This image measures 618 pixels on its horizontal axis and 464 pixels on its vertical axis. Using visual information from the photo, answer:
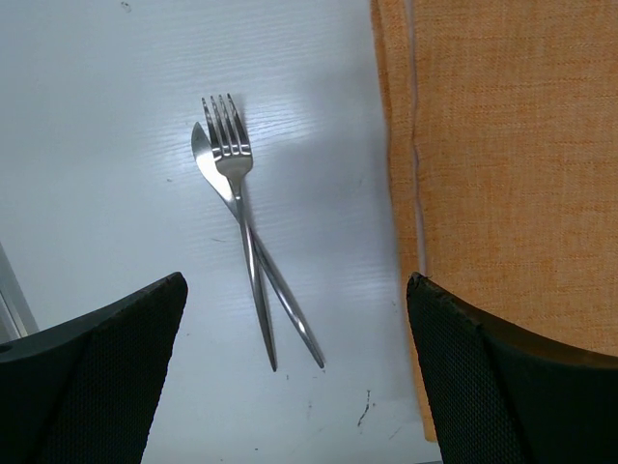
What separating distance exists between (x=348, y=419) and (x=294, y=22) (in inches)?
12.56

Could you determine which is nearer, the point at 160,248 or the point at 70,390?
the point at 70,390

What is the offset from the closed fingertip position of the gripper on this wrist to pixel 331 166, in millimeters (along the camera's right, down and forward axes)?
(22, -66, 121)

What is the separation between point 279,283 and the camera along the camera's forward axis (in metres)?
0.30

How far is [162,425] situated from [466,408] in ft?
1.11

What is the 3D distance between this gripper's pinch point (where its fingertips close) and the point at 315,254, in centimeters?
14.2

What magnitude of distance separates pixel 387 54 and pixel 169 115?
0.497 feet

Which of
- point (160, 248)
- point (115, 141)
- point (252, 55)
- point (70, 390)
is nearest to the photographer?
point (70, 390)

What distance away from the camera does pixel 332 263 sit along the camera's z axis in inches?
11.51

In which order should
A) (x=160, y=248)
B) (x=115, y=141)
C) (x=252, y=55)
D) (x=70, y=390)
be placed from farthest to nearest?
1. (x=160, y=248)
2. (x=115, y=141)
3. (x=252, y=55)
4. (x=70, y=390)

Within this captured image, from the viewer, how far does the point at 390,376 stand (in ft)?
1.06

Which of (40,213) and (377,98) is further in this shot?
(40,213)

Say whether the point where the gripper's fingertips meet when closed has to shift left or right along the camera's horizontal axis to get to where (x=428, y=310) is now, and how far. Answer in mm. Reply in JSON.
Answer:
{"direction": "right", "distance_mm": 43}

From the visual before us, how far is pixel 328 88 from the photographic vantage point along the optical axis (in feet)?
0.83

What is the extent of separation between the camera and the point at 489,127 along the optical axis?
0.812ft

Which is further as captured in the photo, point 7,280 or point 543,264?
point 7,280

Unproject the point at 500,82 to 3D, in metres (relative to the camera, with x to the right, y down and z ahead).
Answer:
(0.121, -0.096, 0.237)

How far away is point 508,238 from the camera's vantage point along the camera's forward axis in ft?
0.88

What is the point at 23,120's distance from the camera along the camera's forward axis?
26.8 cm

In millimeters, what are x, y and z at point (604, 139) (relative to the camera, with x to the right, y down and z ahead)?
(196, -64, 249)

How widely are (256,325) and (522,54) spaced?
0.876 ft

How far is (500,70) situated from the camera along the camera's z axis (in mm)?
234

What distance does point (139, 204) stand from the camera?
11.17 inches

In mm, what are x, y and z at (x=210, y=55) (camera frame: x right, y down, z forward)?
(-66, -120, 251)

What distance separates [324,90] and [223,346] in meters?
0.22

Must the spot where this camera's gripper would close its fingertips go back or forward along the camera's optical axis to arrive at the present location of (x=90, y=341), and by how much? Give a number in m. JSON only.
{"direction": "back", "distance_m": 0.065}

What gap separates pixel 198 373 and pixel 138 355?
0.24 metres
